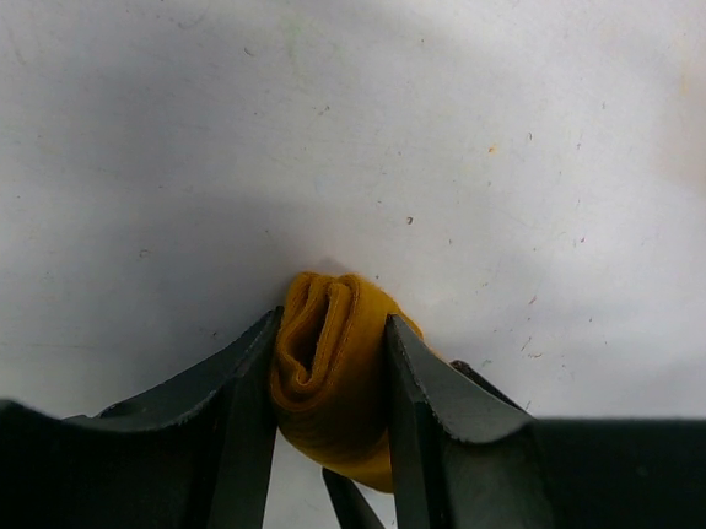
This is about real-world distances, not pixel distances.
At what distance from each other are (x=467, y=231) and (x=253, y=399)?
117 mm

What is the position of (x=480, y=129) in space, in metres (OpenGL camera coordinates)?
(0.046, 0.048, -0.172)

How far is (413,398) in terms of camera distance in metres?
0.084

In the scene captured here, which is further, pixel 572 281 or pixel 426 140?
pixel 572 281

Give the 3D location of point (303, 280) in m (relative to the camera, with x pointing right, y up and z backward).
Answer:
(-0.015, -0.005, -0.147)

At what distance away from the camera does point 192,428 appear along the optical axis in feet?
0.215

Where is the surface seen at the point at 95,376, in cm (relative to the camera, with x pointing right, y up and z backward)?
(-6.8, -3.0, -12.6)

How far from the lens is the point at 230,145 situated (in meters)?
0.123

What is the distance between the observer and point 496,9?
155 mm

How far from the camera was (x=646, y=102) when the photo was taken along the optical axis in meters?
0.230

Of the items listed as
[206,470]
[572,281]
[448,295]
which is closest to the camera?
[206,470]

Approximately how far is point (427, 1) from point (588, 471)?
0.464 ft

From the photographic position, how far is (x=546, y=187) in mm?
209

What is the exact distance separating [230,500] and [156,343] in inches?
2.41

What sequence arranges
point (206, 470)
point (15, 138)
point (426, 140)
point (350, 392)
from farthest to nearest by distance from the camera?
point (426, 140) → point (350, 392) → point (15, 138) → point (206, 470)

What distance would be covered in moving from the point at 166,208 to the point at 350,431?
7.6 centimetres

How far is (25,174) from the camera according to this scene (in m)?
0.100

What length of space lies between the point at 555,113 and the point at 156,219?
0.520 feet

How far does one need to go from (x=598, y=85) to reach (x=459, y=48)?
0.283 ft

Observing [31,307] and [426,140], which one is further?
[426,140]

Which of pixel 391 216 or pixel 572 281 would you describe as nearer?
pixel 391 216

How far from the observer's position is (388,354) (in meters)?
0.128

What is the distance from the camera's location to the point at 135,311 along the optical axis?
0.411 feet
